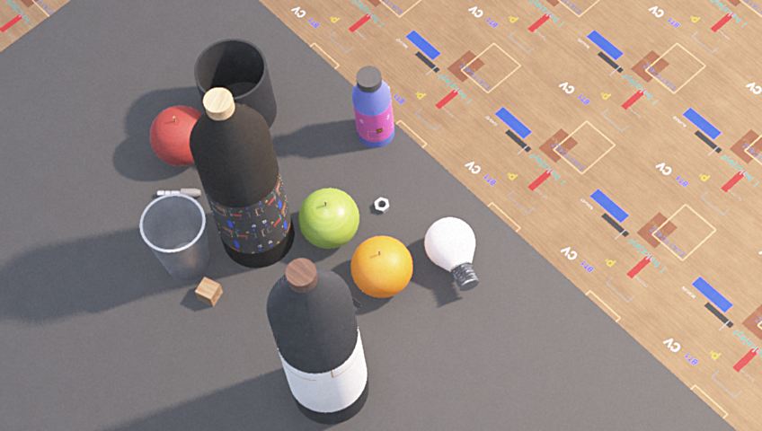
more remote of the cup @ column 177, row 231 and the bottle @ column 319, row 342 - The cup
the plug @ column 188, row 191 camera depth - 1.89 m
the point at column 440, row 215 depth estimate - 1.87 m
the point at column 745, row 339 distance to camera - 2.61 m
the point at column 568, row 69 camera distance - 2.89 m
